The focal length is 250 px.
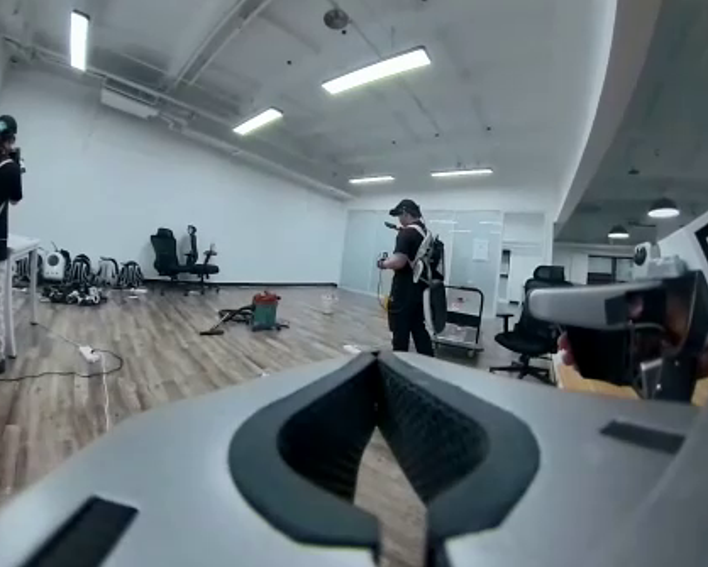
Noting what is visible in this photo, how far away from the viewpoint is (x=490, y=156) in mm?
4724

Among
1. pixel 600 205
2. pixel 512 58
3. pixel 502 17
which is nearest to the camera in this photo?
pixel 502 17

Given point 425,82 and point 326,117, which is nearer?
point 425,82

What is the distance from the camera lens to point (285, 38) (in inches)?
86.41

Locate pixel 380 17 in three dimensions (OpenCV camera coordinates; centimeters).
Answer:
(24.8, -279.7, 180.8)

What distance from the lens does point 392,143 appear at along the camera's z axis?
4.893m

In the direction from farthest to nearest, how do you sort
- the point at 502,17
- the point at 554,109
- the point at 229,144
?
the point at 229,144 → the point at 554,109 → the point at 502,17

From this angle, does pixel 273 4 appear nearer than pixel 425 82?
Yes

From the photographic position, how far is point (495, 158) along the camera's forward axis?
186.15 inches

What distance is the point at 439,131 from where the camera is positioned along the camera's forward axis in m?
4.043

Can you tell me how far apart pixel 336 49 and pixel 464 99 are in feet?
6.895

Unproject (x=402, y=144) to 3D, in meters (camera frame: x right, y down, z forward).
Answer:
(1.037, -2.967, 4.892)

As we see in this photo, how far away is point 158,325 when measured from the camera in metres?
2.502

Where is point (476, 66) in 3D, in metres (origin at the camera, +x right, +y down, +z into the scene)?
(1.598, -2.741, 2.335)

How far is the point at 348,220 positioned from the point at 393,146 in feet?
8.727

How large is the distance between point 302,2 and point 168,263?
427.1cm

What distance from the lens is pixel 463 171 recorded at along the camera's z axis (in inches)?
165.35

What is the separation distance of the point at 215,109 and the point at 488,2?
4435mm

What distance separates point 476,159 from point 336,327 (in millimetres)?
4726

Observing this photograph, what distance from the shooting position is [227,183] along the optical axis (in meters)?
4.648

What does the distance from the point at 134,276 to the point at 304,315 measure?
9.507ft

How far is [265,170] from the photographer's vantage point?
5.200 m

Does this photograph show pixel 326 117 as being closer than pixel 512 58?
No
